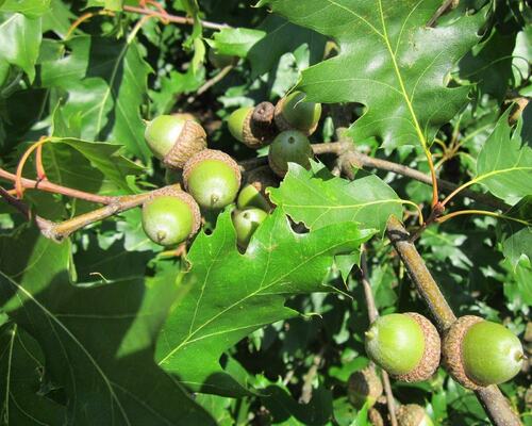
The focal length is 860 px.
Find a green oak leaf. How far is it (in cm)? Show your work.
Location: (244, 292)
Edges: (163, 366), (354, 224)
Size in pixels = sqrt((354 - 163)**2 + (366 - 224)**2) = 238 px
Real size ~ 7.2 cm
Depth = focal length * real size / size in pixels = 860 * 7.2 / 238 = 26.0 cm
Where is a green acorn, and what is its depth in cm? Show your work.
Location: (481, 353)
Edges: (444, 342), (521, 364)
Size in pixels = sqrt((521 - 444)**2 + (364 - 342)**2) = 80 px
Real size ~ 2.4 cm
Depth = focal length * real size / size in pixels = 860 * 2.4 / 80 = 25.8 cm
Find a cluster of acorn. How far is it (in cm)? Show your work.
Location: (221, 170)
Edges: (143, 217), (319, 107)
Size in pixels = sqrt((319 - 143)**2 + (217 - 107)**2) = 208 px
Real size ~ 7.3 cm
Depth = focal length * real size / size in pixels = 860 * 7.3 / 208 = 30.2 cm
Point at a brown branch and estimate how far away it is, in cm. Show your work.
Location: (398, 169)
Edges: (315, 144), (509, 206)
Size in pixels = sqrt((509 - 315)**2 + (206 - 144)**2) = 204 px
Real size ~ 7.4 cm
Depth = focal length * real size / size in pixels = 860 * 7.4 / 204 = 31.2 cm
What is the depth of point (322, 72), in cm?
27.9
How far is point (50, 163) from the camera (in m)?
0.319
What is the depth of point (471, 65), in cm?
35.0
